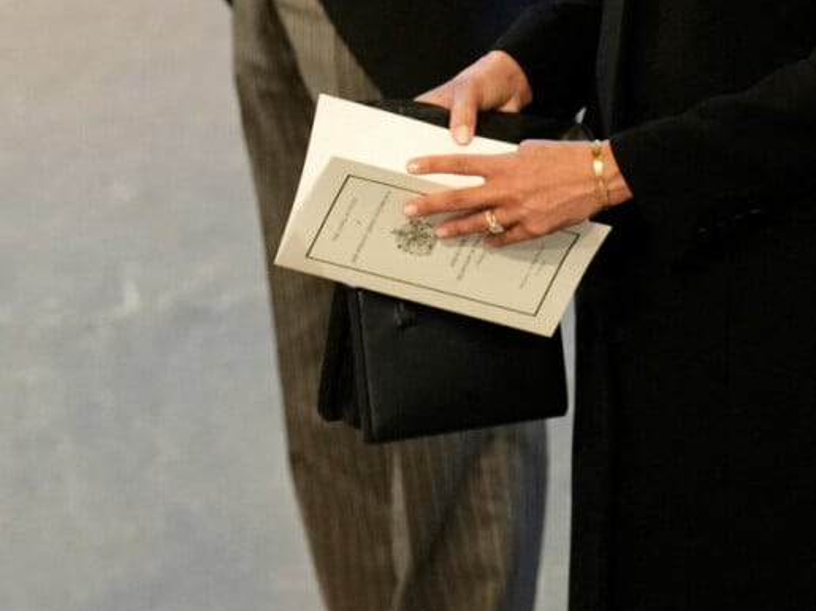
**Question:** What depth would a depth sensor at the camera report for the folded booklet page? Measure in metres. Leave out the unit.
**Answer:** 1.7

**Question:** Has the spot at (425, 166) got more than 1 m of space between it and the camera? Return a boolean.
**Answer:** True

**Question:** how far apart the gold bangle bracelet at (599, 173) and the black clutch bag at (436, 344)
Measure in metres. Leave out the unit.
**Answer:** 0.2

**Question:** I'd like the distance from the camera to the black clutch bag. Measure in metres. Leave out the unit.
**Answer:** 1.7

**Question:** Which sits in front relative to the camera, the spot at (753, 102) or the spot at (322, 486)?
**Answer:** spot at (753, 102)

**Question:** The gold bangle bracelet — depth? Measure in metres. Leave out the unit.
**Answer:** 1.6

**Question:** What's the camera depth reading for the spot at (455, 274)? Measure in metres. Leave out the unit.
**Answer:** 1.7

